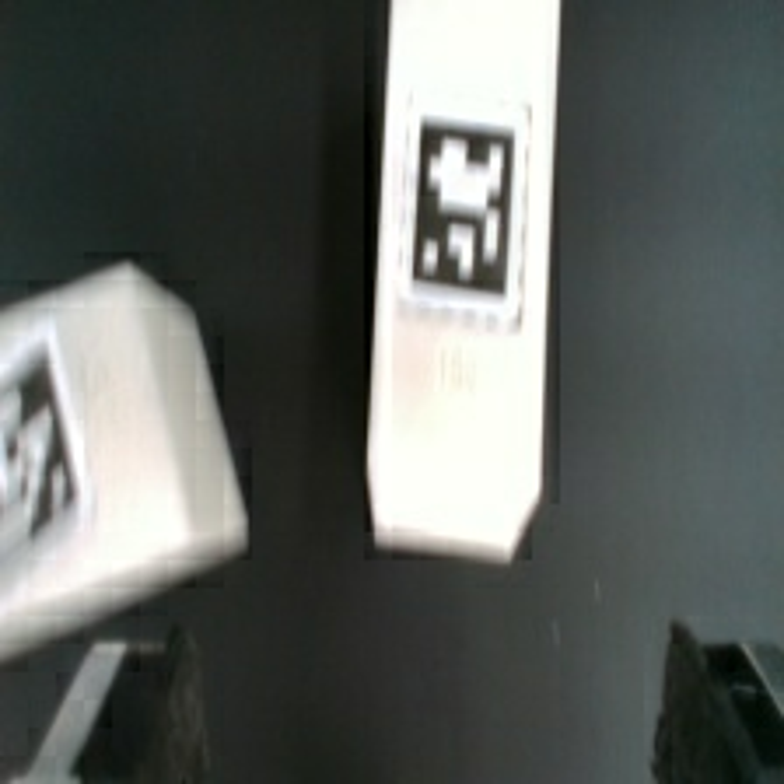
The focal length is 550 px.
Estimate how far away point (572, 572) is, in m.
0.146
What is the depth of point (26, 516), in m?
0.116
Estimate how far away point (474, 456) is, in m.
0.114
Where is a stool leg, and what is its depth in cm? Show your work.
Pixel: (467, 299)
Edges: (375, 278), (546, 282)
Size in the image = sqrt((546 - 375)**2 + (282 - 278)**2) = 171 px
Actual size ~ 3.6 cm
Distance from the camera = focal length * actual size / size in the image = 550 * 3.6 / 171 = 11.6 cm
